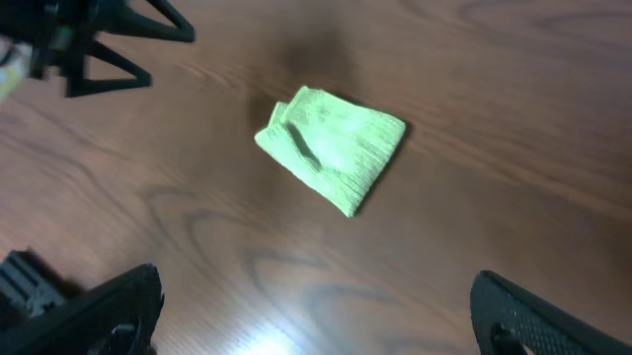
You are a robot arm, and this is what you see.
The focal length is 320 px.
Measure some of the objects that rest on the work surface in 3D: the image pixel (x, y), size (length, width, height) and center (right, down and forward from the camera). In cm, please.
light green folded cloth: [337, 147], [15.3, 12.9, 6.9], [1.4, -4.6, 40.8] cm

